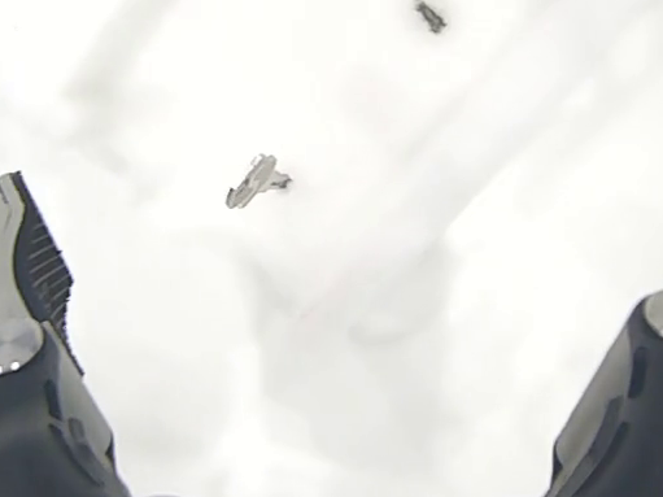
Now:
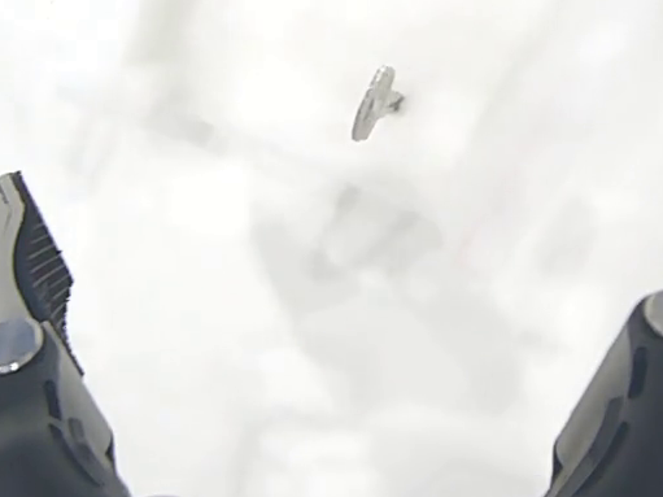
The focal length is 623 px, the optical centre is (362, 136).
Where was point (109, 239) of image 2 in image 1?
hidden
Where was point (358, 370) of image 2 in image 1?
[201, 405]
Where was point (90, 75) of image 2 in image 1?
[33, 90]
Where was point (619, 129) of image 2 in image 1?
[467, 250]
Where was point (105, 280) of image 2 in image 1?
out of view
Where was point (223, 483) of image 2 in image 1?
hidden
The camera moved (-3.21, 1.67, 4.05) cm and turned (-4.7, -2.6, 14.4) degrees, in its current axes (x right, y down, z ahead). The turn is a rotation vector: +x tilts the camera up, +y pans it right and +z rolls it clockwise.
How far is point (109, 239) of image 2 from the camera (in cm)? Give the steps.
Match in image 1: hidden, so can't triangulate
Estimated depth ≈ 27.4 cm
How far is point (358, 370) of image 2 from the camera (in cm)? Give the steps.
Match in image 1: (201, 405)
Lens distortion: small
Corrected for the turn = (201, 405) rotated by (4.7, 2.6, -14.4) degrees = (298, 371)
Shift in x = 298 − 358 = -60 px
Pixels from centre = 298 − 362 = -64 px
Depth = (focal length × move right − pixels from centre × move ahead) / shift = (623 × (-3.21) − (-64) × 4.05) / (-60) = (-1999.83 − (-259.2)) / (-60) = -1740.63 / (-60) = 29.0 cm
